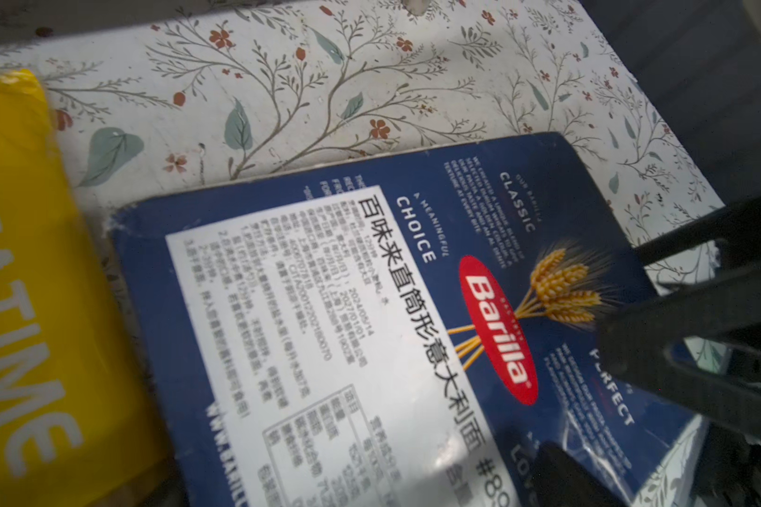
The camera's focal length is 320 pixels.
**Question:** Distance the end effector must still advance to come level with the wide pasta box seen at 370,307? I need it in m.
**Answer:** 0.019 m.

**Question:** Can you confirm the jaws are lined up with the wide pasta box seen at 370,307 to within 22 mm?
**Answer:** No.

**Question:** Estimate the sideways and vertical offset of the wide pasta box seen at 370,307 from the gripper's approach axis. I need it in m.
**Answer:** Left: 0.002 m, up: 0.039 m.

